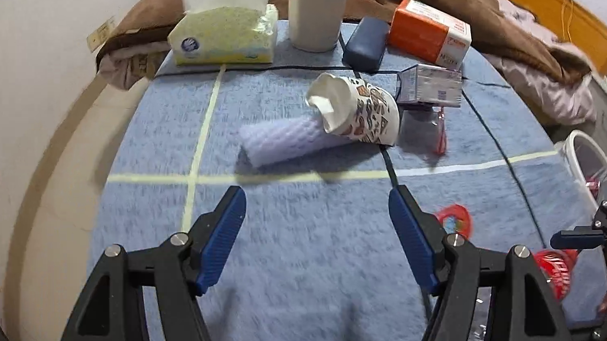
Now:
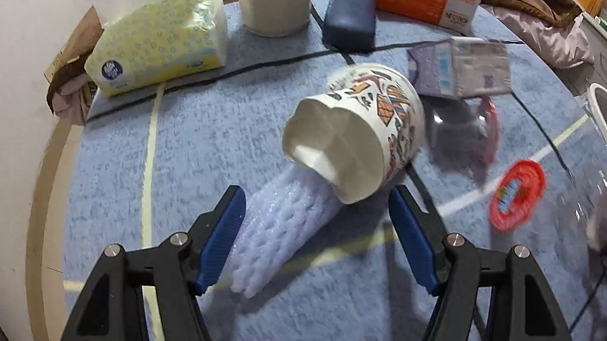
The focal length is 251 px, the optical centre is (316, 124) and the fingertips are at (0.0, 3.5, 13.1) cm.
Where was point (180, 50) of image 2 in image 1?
[244, 43]
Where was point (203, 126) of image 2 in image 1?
[252, 94]
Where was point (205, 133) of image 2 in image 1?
[253, 98]
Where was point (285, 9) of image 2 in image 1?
[320, 33]
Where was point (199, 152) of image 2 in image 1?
[247, 108]
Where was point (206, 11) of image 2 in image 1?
[267, 22]
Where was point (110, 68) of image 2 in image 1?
[189, 43]
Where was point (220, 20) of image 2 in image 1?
[274, 30]
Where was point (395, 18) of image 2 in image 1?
[400, 53]
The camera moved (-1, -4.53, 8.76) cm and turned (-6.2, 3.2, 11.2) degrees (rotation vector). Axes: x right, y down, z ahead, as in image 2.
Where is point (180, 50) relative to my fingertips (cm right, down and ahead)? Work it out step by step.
Match in image 1: (244, 43)
Lens distortion: too large to triangulate
Depth by eye: about 17.2 cm
Right of the camera: about -10.8 cm
Down from the camera: about -6.0 cm
From the fingertips = (right, down, depth) - fingertips = (-10.8, -6.0, 17.2) - (0.0, 3.5, 13.1) = (-10.8, -9.5, 4.1) cm
Is that point where the fingertips would close? no
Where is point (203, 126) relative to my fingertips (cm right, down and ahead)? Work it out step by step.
Match in image 1: (252, 94)
Lens distortion: small
Without the rotation = (252, 94) rotated by (6.2, -3.2, -11.2) degrees = (228, 80)
Shift in y = 80 - 126 = -46 px
Pixels from centre = 80 - 124 = -44 px
Depth = (focal length * move down - pixels from centre * move ahead) / shift = (251 * (-4.53) - (-44) * 8.76) / (-46) = (-1137.03 - (-385.44)) / (-46) = -751.59 / (-46) = 16.3 cm
Right of the camera: about -7.9 cm
Down from the camera: about 0.1 cm
From the fingertips = (right, down, depth) - fingertips = (-7.9, 0.1, 16.3) - (0.0, 3.5, 13.1) = (-7.9, -3.4, 3.2) cm
Is that point where the fingertips would close? no
